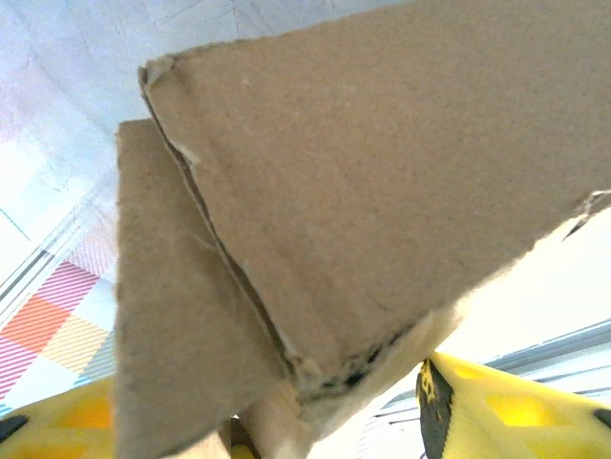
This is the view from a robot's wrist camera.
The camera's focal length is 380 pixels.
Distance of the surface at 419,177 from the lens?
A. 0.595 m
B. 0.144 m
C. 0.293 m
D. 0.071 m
D. 0.071 m
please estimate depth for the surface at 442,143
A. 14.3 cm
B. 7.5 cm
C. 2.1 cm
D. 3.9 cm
B. 7.5 cm
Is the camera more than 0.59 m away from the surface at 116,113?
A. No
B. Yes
A. No
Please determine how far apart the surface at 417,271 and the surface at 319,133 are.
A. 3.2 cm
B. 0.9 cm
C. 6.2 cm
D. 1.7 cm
A. 3.2 cm
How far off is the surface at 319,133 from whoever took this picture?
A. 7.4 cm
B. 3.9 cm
A. 7.4 cm
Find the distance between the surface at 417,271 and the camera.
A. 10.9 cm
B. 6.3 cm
B. 6.3 cm
